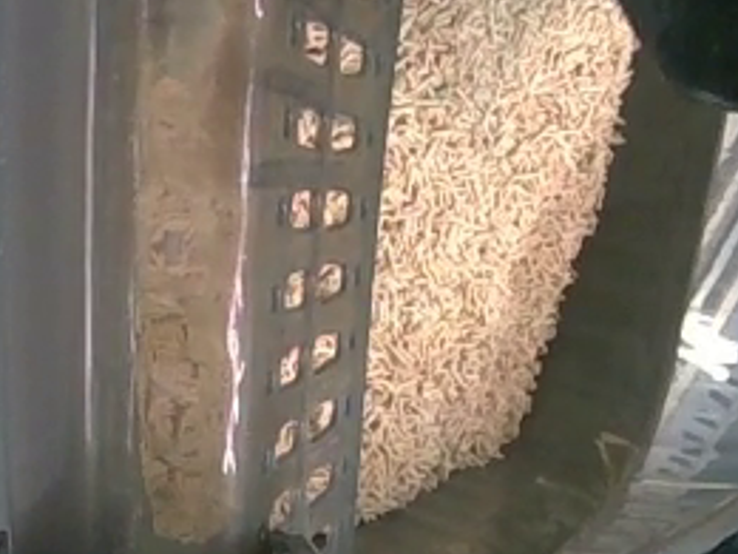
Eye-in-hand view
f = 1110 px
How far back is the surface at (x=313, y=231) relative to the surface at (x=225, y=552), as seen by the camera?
0.022 m
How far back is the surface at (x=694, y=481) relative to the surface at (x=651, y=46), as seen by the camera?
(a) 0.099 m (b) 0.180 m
(b) 0.180 m
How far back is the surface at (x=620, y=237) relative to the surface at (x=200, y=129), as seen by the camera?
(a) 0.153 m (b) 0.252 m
(b) 0.252 m
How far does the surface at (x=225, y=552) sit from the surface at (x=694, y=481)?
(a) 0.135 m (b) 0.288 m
(b) 0.288 m
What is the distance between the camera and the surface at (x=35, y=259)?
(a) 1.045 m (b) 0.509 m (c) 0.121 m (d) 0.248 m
(c) 0.121 m
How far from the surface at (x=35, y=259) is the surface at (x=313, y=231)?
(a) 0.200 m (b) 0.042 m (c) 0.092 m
(b) 0.042 m
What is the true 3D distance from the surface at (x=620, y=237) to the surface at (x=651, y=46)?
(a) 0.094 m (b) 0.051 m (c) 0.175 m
(c) 0.175 m
